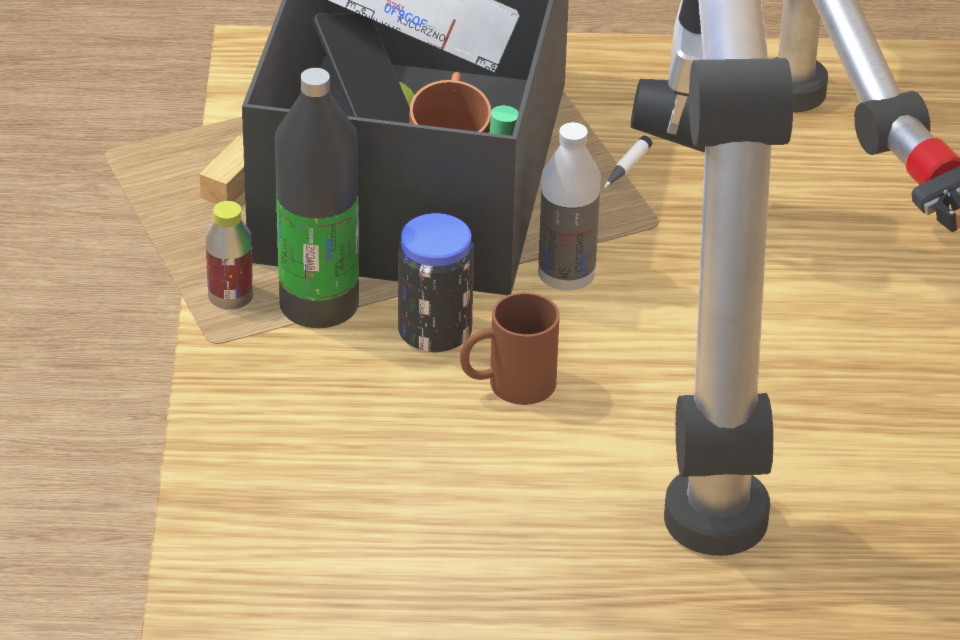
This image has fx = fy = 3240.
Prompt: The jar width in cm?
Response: 8 cm

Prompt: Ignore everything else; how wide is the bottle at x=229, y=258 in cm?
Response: 5 cm

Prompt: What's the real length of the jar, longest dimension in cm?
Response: 15 cm

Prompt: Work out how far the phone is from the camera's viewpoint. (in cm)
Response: 362 cm

